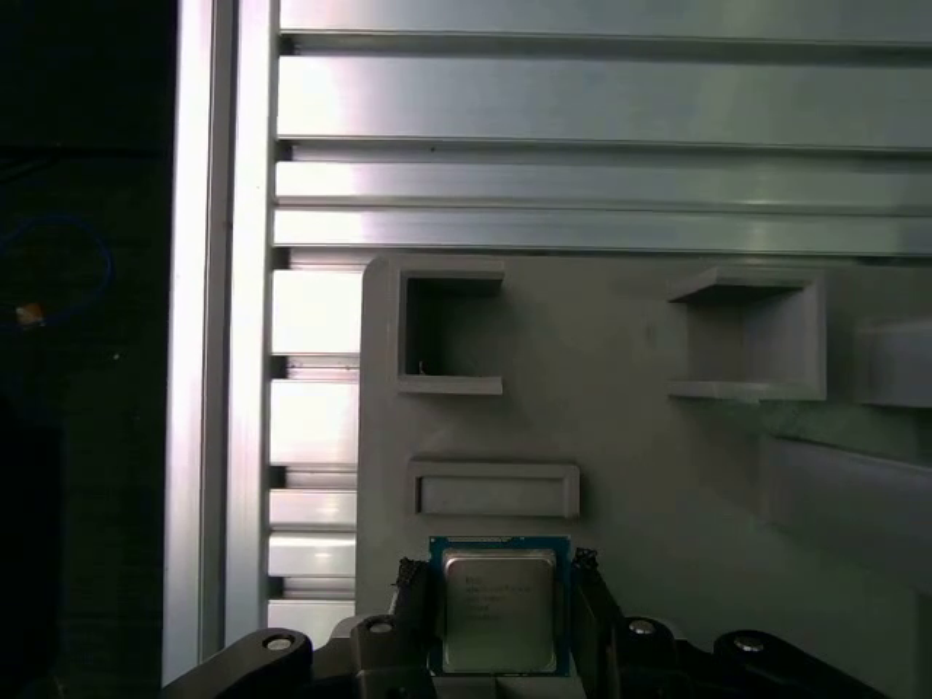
Prompt: To look directly at the grey moulded tray at [755, 319], should a person sharing the camera's viewpoint turn right or left?
Response: Right

Prompt: Panning which way, left or right, would be a mistake if you want the grey moulded tray at [755, 319] centred in the shot?
Response: Left

